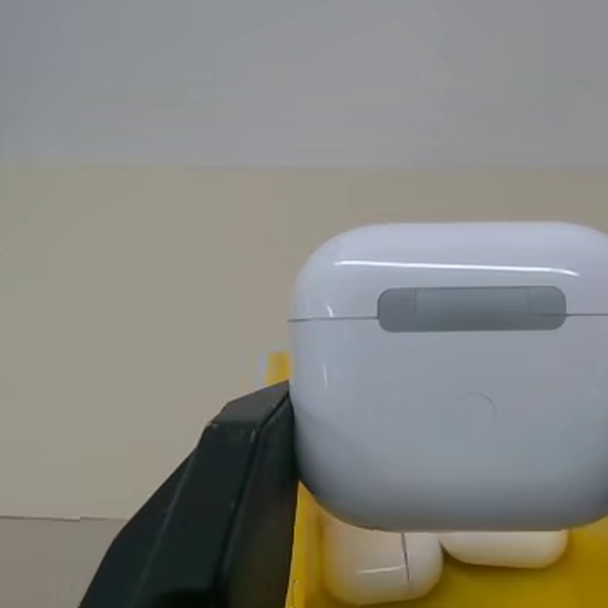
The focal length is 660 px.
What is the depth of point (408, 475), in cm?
8.7
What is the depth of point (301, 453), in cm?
9.1
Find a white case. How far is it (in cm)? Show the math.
Location: (466, 374)
Edge pixels: (470, 222), (470, 530)
Span in pixels = 530 - 222 = 308 px
Real span ≈ 4.2 cm
Distance = focal length · real span / span in pixels = 660 · 4.2 / 308 = 9.0 cm
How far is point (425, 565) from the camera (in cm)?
21.9
